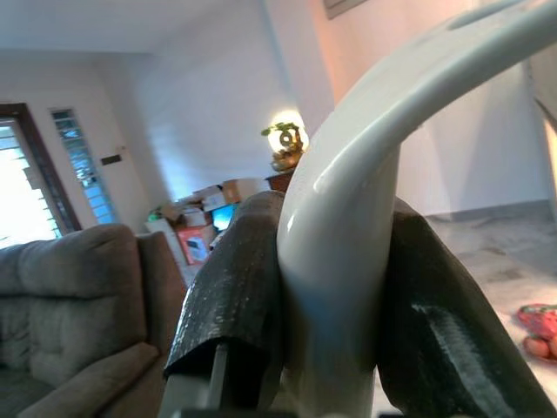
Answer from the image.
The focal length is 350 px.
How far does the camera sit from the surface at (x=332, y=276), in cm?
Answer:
5.8 centimetres
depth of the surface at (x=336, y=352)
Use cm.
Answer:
6.5 centimetres
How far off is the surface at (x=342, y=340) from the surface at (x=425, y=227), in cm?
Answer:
2.6 centimetres
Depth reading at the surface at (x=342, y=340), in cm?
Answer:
6.4 centimetres
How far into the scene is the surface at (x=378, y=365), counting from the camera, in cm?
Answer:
7.0 centimetres
